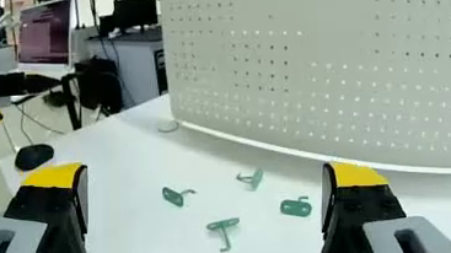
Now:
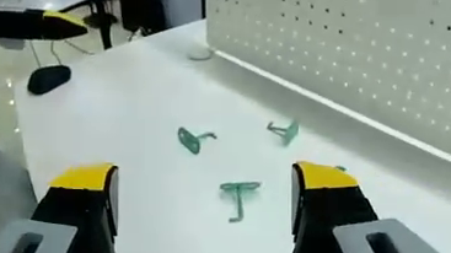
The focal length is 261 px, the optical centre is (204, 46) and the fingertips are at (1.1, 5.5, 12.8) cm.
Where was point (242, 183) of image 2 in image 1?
[225, 221]
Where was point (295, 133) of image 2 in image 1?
[260, 178]
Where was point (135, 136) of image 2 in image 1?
[125, 199]
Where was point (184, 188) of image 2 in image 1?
[177, 233]
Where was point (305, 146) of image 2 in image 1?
[271, 187]
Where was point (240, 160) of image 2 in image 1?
[219, 206]
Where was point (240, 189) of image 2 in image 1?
[224, 226]
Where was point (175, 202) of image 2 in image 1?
[171, 244]
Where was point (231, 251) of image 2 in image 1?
out of view
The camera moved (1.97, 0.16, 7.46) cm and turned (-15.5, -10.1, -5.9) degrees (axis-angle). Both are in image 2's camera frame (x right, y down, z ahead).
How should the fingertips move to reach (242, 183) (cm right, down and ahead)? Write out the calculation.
In image 1: (225, 221)
Lens distortion: too large to triangulate
Depth by eye ~ 24.7 cm
Right of the camera ~ 4.0 cm
Down from the camera ~ 14.6 cm
Offset = (right, down, depth) - fingertips = (4.0, 14.6, 24.7) - (1.1, 5.5, 12.8) = (2.9, 9.1, 11.9) cm
Between the fingers? no
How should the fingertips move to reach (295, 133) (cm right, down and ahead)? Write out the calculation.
In image 1: (260, 178)
Lens distortion: too large to triangulate
Depth by eye ~ 32.3 cm
Right of the camera ~ 12.3 cm
Down from the camera ~ 11.8 cm
Offset = (right, down, depth) - fingertips = (12.3, 11.8, 32.3) - (1.1, 5.5, 12.8) = (11.2, 6.3, 19.5) cm
Between the fingers? no
